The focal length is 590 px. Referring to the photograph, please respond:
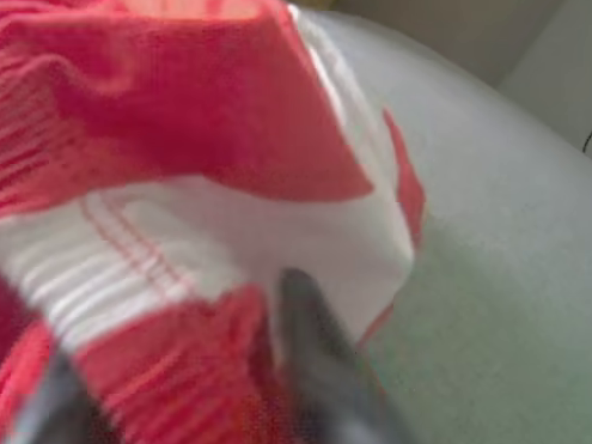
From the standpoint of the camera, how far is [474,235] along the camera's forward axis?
0.295 metres

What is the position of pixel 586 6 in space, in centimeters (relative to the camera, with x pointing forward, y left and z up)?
(73.7, -33.5, 25.1)

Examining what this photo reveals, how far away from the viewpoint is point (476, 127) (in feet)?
1.446

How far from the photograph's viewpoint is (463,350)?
0.222m

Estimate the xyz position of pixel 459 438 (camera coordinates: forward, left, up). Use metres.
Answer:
(0.188, -0.050, -0.067)

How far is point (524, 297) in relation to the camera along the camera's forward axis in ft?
0.908

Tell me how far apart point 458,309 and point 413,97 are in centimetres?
22.3

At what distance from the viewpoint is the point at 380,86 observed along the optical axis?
40.8 centimetres

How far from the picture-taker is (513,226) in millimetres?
330

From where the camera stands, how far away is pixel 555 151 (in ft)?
1.623

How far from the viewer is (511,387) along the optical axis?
22.2 cm

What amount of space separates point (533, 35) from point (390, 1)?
0.180 metres

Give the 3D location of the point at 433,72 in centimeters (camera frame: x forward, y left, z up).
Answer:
(52.3, -11.5, 12.7)

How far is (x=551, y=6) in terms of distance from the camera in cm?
73.9
